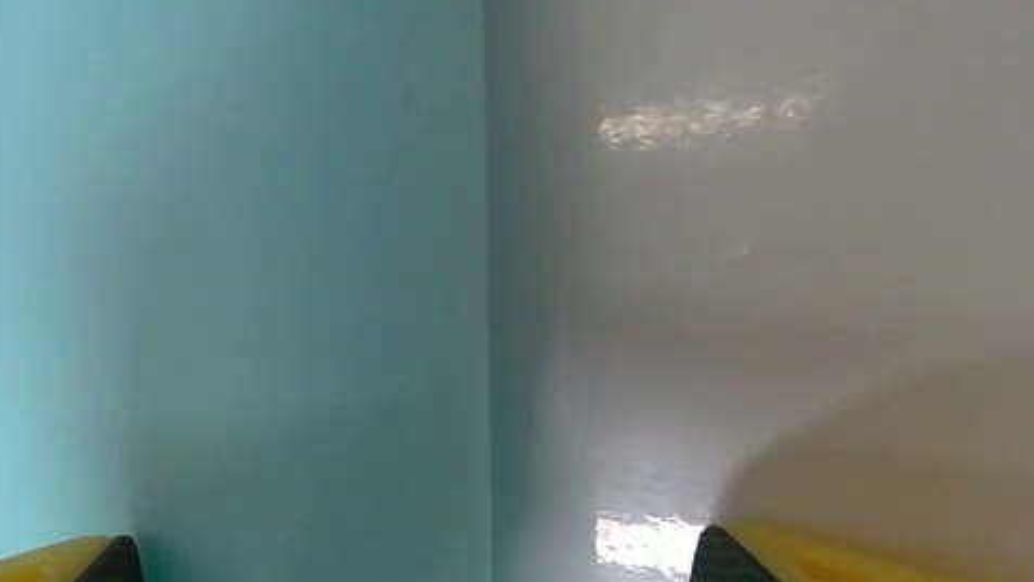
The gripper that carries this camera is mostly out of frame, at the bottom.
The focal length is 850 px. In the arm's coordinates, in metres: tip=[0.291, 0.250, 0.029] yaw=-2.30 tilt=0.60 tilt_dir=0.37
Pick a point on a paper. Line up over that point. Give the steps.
Paper: pixel (186, 169)
Going straight down, the gripper lands at: (431, 563)
Error right in the picture ≈ -0.023 m
Error up in the picture ≈ 0.044 m
Picture right, in the arm's axes = (cos(yaw), sin(yaw)) = (cos(-2.30), sin(-2.30)) = (-0.666, -0.746)
Picture up, in the arm's axes = (-sin(yaw), cos(yaw)) = (0.746, -0.666)
Move = error right × picture right + error up × picture up = -0.023 × (-0.666, -0.746) + 0.044 × (0.746, -0.666) = (0.048, -0.012) m
New position = tip + move = (0.291, 0.250) + (0.048, -0.012) = (0.339, 0.238) m
Length of the move = √(0.048² + (-0.012)²) = 0.049 m
Already lined up (within 0.02 m)? 0.049 ≥ 0.02, so no
